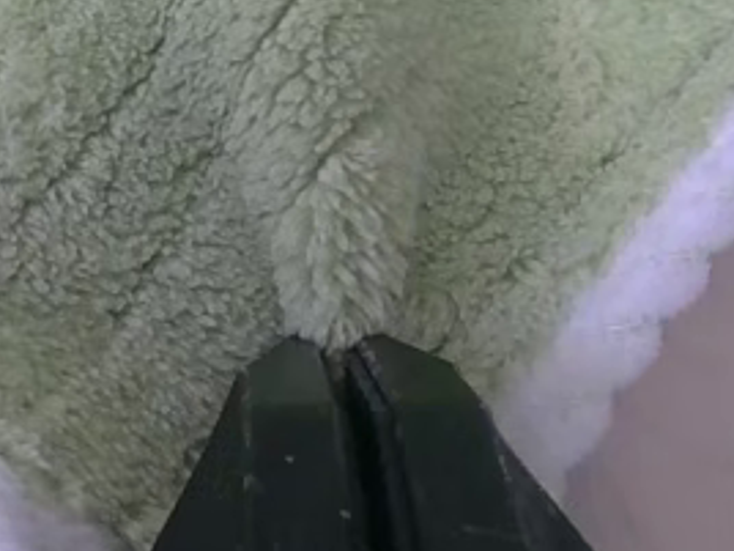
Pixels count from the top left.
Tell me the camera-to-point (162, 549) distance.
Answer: 67mm
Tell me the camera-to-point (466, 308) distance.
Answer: 97mm
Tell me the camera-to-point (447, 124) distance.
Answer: 102mm
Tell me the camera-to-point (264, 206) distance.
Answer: 97mm
